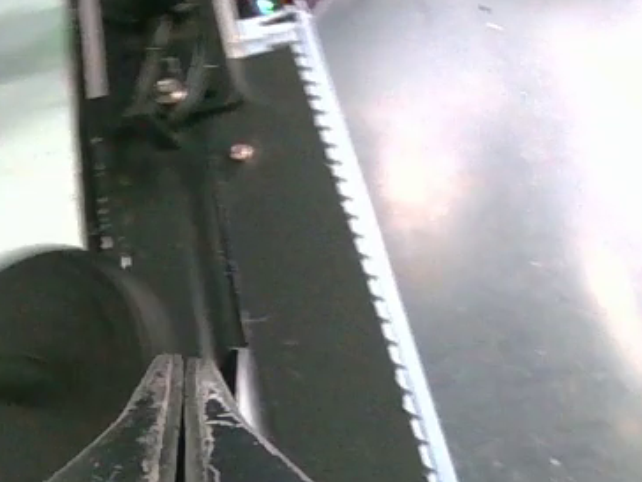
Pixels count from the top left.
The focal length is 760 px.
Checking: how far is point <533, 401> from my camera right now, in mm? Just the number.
316

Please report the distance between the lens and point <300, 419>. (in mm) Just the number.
309

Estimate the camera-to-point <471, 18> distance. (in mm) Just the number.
440

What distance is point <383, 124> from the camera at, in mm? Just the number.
398

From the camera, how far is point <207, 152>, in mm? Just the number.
387

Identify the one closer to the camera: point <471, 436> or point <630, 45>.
point <471, 436>

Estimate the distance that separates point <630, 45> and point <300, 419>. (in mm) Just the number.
266

